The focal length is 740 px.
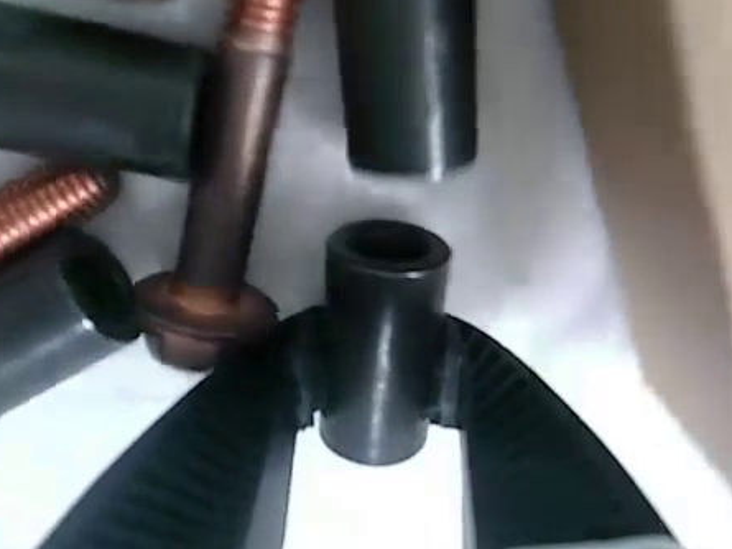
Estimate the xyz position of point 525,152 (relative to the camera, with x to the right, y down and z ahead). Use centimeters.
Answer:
(2.4, -1.9, 11.2)

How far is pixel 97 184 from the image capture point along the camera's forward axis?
0.108 m

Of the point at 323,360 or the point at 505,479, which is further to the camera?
the point at 323,360

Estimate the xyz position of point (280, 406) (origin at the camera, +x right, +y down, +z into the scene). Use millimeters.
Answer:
(-12, 19, 107)

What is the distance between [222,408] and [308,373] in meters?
0.015

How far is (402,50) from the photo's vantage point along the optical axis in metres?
0.092

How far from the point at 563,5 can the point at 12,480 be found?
0.380 feet

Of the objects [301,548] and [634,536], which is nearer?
[634,536]

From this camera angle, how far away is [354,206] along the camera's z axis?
11.6cm

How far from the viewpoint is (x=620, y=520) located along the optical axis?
0.291 ft

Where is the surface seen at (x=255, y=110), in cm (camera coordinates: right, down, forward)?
(-1.5, -2.2, 10.2)

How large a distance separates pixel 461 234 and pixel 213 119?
42 mm

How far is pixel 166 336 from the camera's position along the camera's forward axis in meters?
0.110

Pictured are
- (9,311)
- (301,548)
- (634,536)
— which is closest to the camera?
(634,536)

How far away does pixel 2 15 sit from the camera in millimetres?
95

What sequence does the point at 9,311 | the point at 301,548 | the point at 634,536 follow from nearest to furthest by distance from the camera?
the point at 634,536, the point at 9,311, the point at 301,548

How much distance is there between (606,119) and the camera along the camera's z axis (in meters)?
0.098

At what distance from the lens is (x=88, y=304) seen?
108 millimetres

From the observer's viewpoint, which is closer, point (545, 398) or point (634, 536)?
point (634, 536)

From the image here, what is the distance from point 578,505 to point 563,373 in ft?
0.127

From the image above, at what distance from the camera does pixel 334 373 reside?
0.381 ft
